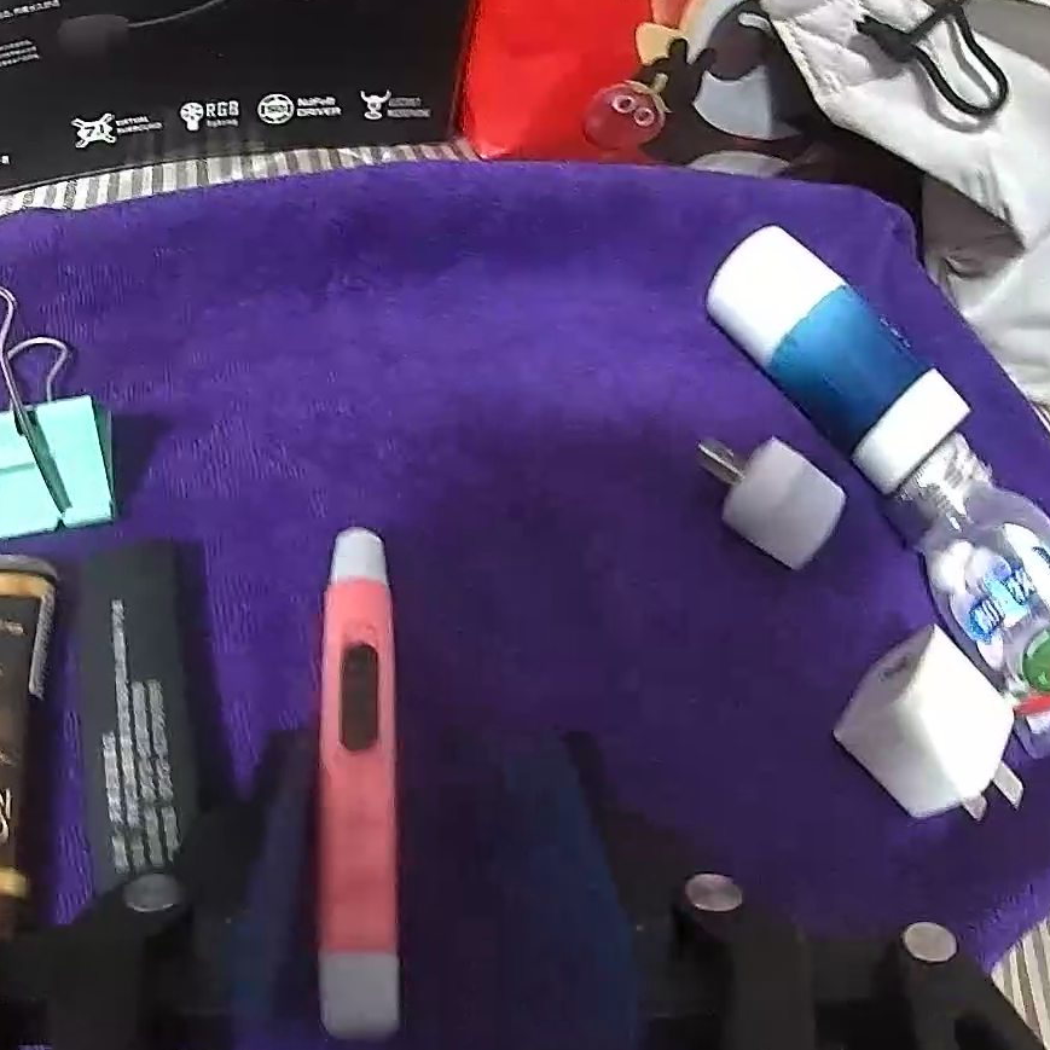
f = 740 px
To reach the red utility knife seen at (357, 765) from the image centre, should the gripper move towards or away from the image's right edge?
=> away from
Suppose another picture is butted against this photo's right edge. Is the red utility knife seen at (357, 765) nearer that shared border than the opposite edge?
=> no
